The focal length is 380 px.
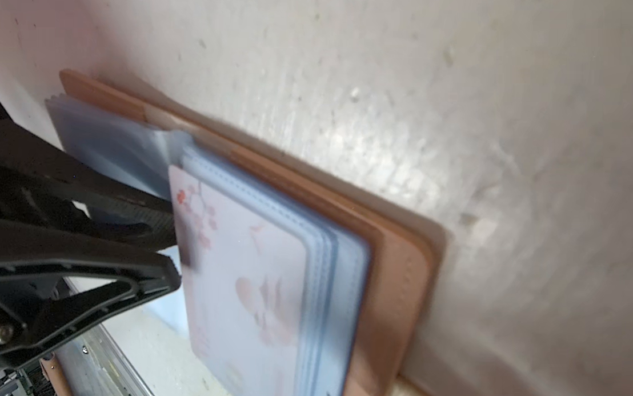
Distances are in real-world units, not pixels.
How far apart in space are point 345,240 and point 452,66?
4.3cm

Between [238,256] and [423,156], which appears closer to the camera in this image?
[423,156]

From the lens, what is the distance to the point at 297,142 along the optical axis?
3.71 inches

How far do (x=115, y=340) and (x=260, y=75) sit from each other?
0.956 ft

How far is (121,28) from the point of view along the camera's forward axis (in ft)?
0.404

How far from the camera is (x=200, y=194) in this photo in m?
0.116

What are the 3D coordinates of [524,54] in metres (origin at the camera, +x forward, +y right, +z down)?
(0.061, 0.030, -0.020)

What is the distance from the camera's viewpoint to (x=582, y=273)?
69 mm

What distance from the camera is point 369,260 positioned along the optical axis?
93 mm

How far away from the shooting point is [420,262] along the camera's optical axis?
8.5 centimetres

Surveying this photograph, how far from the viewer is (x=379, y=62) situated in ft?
0.243

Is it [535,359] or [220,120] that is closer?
[535,359]

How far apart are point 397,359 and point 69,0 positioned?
163 mm

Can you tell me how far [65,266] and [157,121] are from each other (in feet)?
0.177

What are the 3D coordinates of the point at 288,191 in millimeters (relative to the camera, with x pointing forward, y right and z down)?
(102, -8, -1)

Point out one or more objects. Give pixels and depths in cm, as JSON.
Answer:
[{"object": "credit card", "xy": [249, 280], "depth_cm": 12.3}, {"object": "sleeve", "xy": [337, 280], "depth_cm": 9.9}, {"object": "card holder", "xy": [396, 268], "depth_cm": 9.0}]

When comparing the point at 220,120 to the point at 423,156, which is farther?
the point at 220,120

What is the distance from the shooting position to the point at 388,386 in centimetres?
10.4
